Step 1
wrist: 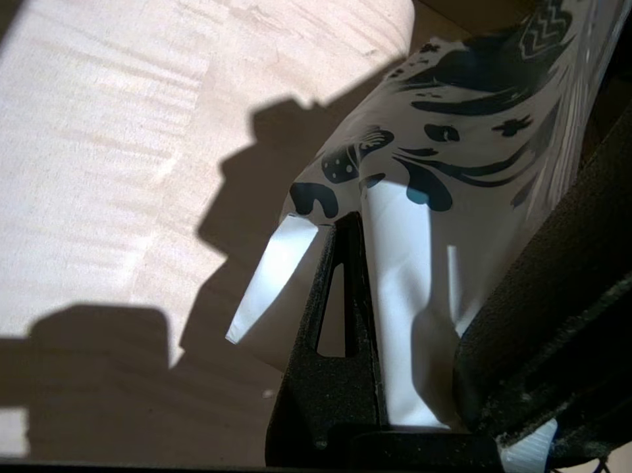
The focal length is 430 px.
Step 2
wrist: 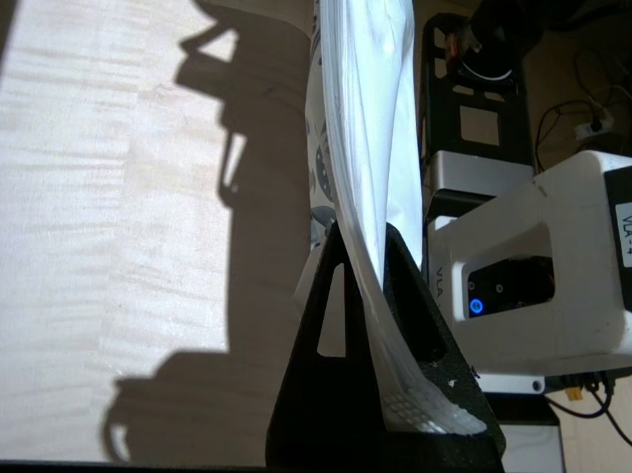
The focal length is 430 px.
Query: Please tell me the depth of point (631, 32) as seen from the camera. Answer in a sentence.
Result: I'd estimate 1724 millimeters.
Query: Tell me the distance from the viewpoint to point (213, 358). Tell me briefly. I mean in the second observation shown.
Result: Around 267 millimeters.
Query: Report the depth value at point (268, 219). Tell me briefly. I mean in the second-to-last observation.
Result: Close to 225 millimeters.
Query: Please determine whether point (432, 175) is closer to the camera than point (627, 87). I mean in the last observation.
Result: Yes.
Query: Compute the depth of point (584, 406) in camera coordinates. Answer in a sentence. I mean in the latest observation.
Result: The camera is 485 millimeters from point (584, 406).
